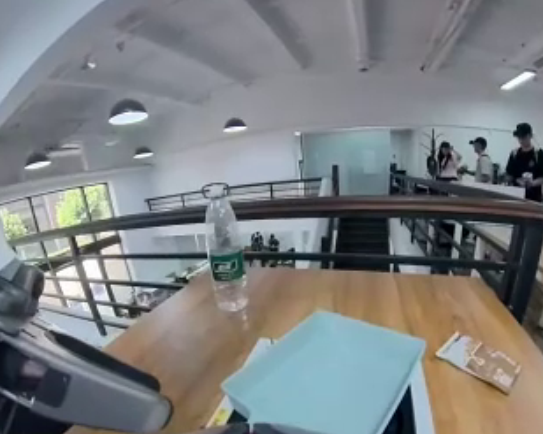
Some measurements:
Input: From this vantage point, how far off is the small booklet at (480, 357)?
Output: Looks like 14.4in.
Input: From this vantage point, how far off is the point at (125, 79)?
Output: Looks like 166.2in.
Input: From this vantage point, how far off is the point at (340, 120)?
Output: Looks like 225.9in.
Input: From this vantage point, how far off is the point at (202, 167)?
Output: Looks like 255.8in.
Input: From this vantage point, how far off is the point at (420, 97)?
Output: Looks like 206.9in.
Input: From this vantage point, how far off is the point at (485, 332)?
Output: Looks like 18.3in.
